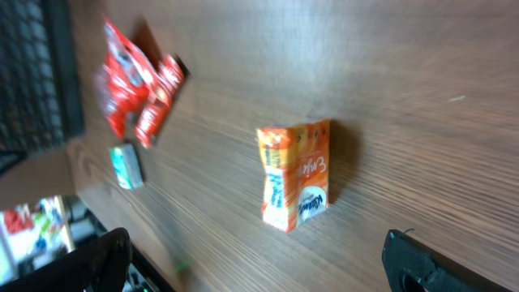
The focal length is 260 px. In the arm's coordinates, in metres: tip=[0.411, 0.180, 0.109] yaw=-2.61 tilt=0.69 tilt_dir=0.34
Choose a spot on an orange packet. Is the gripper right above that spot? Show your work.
Orange packet: pixel (294, 146)
Going straight down, the gripper lands at: (367, 155)
Error right in the picture ~ -0.033 m
Error up in the picture ~ 0.010 m
Picture right, in the arm's axes = (cos(yaw), sin(yaw)) = (cos(-2.61), sin(-2.61)) = (-0.862, -0.507)
Picture up, in the arm's axes = (-sin(yaw), cos(yaw)) = (0.507, -0.862)
Move = error right * picture right + error up * picture up = -0.033 * (-0.862, -0.507) + 0.010 * (0.507, -0.862) = (0.034, 0.008) m
Goal = tip + move = (0.411, 0.180) + (0.034, 0.008) = (0.445, 0.188) m
Distance to move = sqrt(0.034**2 + 0.008**2) = 0.035 m
Lined up (within 0.02 m)? 0.035 >= 0.02, so no
